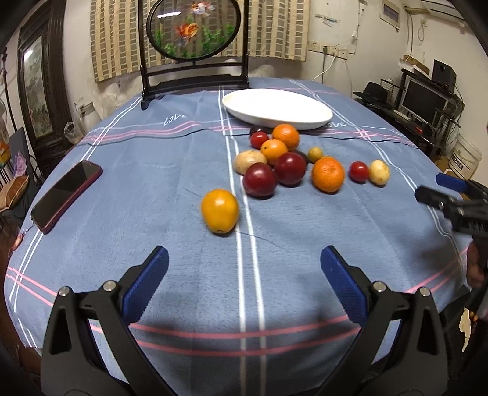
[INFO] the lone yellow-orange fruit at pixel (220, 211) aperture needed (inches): 1.4
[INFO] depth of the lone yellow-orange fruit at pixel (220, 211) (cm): 16.5
